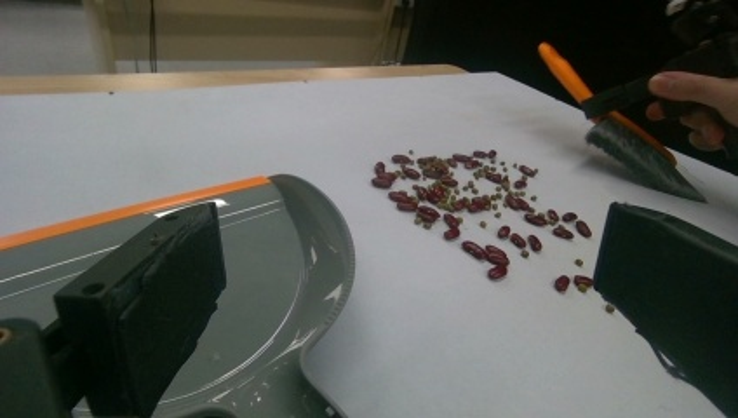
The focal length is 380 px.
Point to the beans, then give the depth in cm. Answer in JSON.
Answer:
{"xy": [470, 201], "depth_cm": 30.4}

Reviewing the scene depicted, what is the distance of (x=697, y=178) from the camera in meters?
0.443

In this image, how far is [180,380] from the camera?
144 millimetres

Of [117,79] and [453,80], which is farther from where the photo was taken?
[453,80]

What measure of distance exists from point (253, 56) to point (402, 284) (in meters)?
1.558

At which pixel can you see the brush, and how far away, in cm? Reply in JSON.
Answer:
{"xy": [636, 148], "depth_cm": 39.1}

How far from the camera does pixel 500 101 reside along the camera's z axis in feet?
1.785

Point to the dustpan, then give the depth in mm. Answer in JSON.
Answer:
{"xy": [261, 262], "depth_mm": 204}

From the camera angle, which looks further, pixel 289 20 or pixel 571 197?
pixel 289 20

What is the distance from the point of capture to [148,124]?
0.304 metres

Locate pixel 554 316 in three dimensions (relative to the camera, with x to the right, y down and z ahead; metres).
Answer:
(0.106, 0.061, 0.215)

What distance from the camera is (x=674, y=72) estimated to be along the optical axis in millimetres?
352

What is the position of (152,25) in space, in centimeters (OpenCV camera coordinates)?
(-73.7, -62.6, 127.5)

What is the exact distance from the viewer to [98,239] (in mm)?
190

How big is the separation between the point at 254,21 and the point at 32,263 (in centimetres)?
152.7

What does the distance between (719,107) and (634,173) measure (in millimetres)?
89

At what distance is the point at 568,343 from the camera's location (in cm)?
20.1

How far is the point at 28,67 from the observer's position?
1.803 m

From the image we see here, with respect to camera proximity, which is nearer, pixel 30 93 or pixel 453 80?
pixel 30 93

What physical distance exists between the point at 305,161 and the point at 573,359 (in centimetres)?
22.4
